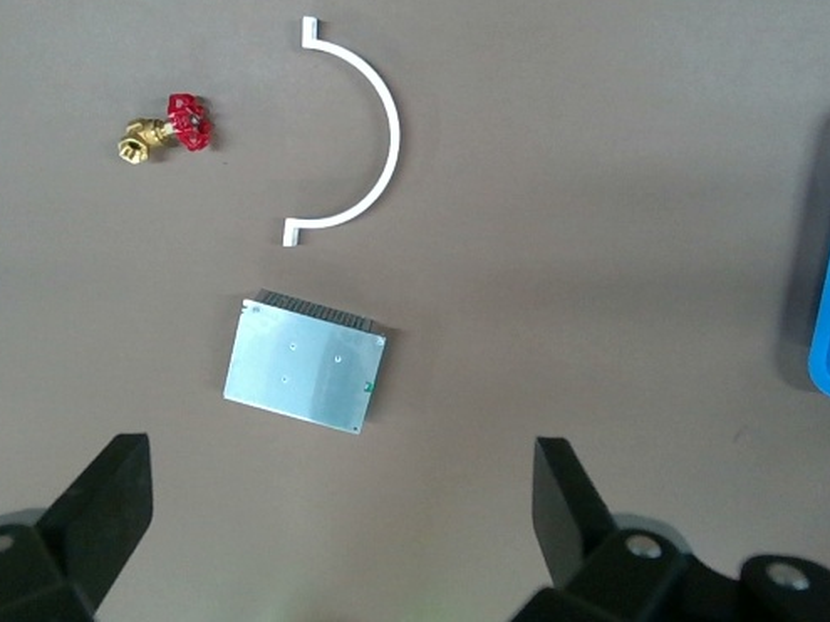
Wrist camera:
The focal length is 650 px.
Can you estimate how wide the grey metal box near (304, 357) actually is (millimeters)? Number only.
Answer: 129
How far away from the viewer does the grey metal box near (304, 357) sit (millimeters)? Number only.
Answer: 578
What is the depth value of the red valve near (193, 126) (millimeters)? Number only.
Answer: 545
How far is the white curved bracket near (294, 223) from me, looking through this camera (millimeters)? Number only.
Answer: 571
